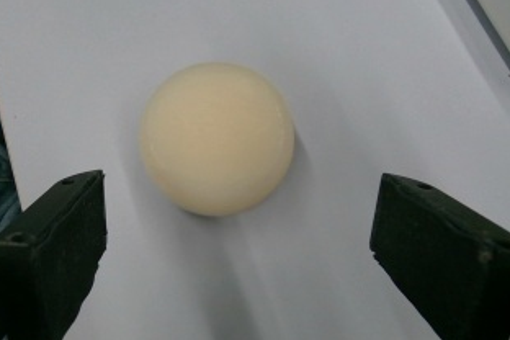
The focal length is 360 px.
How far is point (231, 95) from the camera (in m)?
0.147
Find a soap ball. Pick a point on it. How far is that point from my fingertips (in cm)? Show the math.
Where the fingertips would meet: pixel (231, 184), depth: about 11.2 cm
Soap ball: pixel (218, 123), depth: about 14.2 cm
Ahead = object depth - fingertip depth = 14.2 - 11.2 = 3.0 cm
Right of the fingertips: about -0.3 cm
Down from the fingertips: about -2.2 cm
Distance = sqrt(ahead^2 + right^2 + down^2) = sqrt(3.0^2 + (-0.3)^2 + (-2.2)^2) = 3.7 cm
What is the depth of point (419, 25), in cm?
19.7
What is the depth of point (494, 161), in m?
0.175
